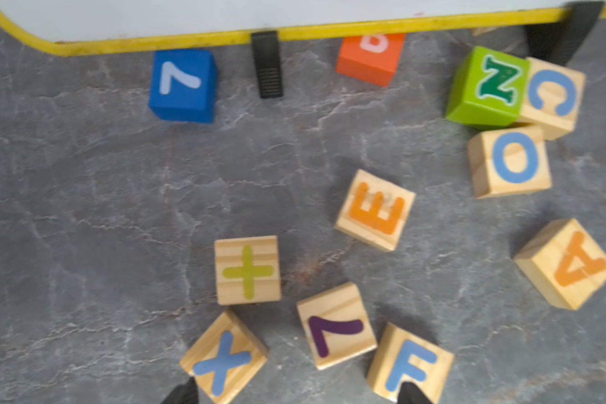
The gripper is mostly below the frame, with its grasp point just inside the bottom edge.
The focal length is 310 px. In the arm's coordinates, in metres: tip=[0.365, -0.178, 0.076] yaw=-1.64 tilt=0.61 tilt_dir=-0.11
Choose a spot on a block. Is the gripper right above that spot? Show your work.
Block: at (566, 263)
Going straight down, the gripper lands at: (284, 352)
Error right in the picture ~ 0.135 m
Error up in the picture ~ 0.040 m
Picture right, in the arm's axes = (cos(yaw), sin(yaw)) = (cos(-1.64), sin(-1.64)) = (-0.069, -0.998)
Picture up, in the arm's axes = (-sin(yaw), cos(yaw)) = (0.998, -0.069)
Move = error right * picture right + error up * picture up = 0.135 * (-0.069, -0.998) + 0.040 * (0.998, -0.069) = (0.031, -0.137) m
Goal = tip + move = (0.365, -0.178) + (0.031, -0.137) = (0.396, -0.315) m
Length of the move = sqrt(0.031**2 + (-0.137)**2) = 0.140 m
Lined up (within 0.02 m)? 0.140 >= 0.02, so no
